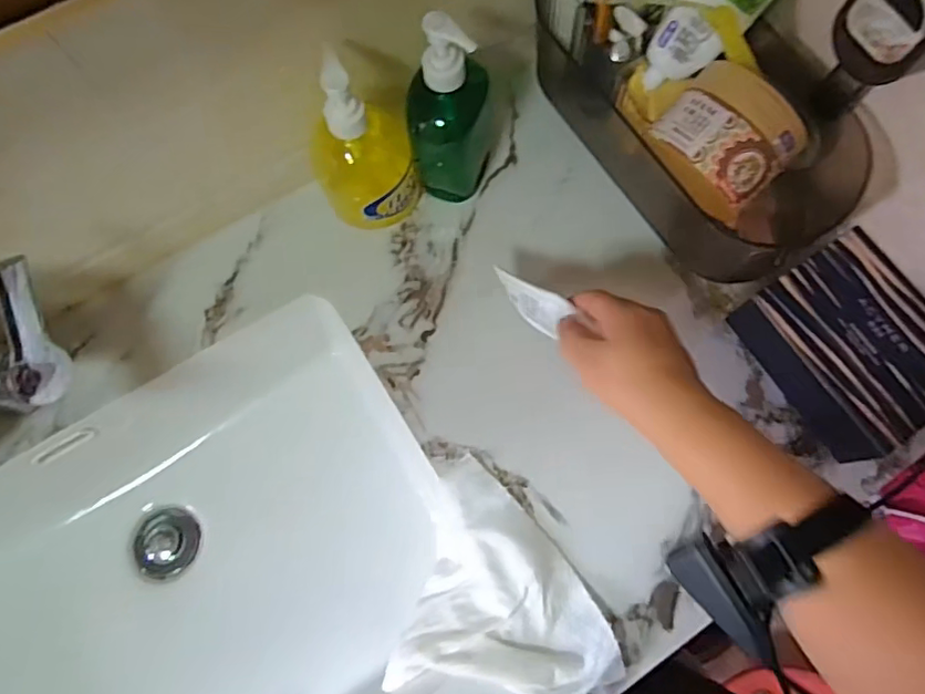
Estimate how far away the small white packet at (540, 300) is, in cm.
50.1
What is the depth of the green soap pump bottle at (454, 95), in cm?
50.6
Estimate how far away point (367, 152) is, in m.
0.468
